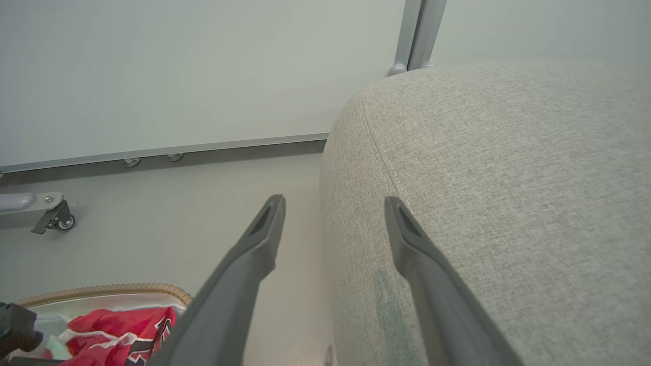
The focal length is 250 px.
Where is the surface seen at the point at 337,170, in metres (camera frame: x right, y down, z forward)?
(0.013, -0.012, 0.242)

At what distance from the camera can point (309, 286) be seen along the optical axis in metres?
0.450

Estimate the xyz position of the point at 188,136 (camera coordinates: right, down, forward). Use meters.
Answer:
(-0.319, -0.106, 0.578)

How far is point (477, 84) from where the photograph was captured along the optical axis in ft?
0.715

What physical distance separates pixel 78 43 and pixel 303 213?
1.682 feet

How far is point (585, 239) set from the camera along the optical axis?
113 millimetres

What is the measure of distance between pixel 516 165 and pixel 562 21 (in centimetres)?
62.1

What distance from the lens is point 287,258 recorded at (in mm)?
484

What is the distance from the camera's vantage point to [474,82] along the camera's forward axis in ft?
0.721

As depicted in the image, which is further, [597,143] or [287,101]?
[287,101]

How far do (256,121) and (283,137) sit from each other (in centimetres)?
7.8

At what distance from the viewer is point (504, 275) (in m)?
0.115

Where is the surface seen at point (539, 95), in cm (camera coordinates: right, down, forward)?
(17.2, -6.9, 19.3)

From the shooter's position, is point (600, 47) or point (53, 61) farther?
point (600, 47)

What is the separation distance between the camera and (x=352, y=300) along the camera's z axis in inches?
6.93

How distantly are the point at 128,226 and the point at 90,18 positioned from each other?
1.310ft

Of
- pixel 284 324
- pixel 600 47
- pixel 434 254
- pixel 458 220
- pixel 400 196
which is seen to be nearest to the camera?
pixel 434 254

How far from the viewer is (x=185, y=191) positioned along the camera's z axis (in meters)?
0.601

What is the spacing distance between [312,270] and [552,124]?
0.409 meters

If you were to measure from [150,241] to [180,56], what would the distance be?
1.226ft

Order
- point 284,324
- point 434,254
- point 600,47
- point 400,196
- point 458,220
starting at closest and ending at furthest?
point 434,254
point 458,220
point 400,196
point 284,324
point 600,47

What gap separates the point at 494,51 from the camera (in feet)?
1.753

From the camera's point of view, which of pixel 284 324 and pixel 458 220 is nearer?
pixel 458 220
